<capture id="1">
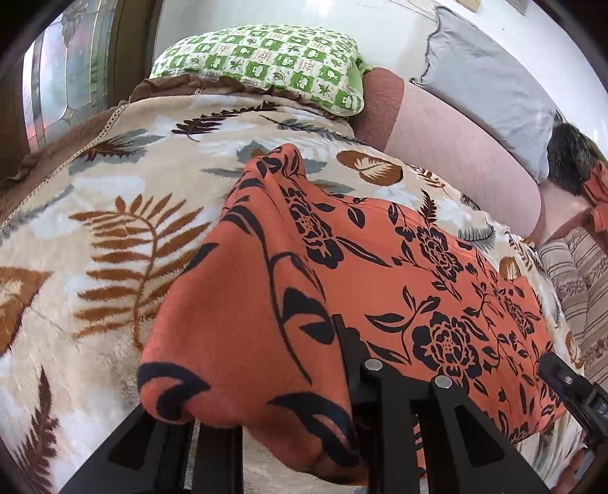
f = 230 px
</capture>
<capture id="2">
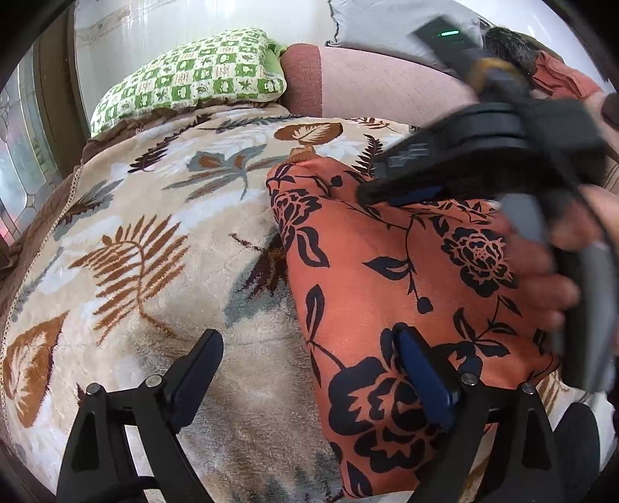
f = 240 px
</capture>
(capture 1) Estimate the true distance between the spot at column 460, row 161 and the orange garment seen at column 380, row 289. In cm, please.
About 53.8 cm
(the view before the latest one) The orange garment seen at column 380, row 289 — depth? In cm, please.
About 16.6 cm
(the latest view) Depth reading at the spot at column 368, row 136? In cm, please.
About 40.4 cm
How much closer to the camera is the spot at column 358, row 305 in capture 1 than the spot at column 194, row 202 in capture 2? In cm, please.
8.7 cm
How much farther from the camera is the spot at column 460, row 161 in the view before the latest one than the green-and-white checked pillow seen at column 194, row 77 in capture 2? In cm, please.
12.2 cm
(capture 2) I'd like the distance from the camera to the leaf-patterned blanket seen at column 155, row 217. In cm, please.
About 21.7 cm
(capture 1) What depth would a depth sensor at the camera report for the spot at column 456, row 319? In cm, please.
About 16.5 cm
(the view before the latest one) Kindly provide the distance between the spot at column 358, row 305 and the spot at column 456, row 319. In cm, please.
About 9.9 cm
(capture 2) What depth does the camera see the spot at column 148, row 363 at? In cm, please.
About 10.6 cm
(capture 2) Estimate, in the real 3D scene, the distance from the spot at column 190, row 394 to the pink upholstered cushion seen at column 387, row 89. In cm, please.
About 69.1 cm
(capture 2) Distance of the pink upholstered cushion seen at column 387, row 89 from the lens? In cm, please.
About 46.8 cm
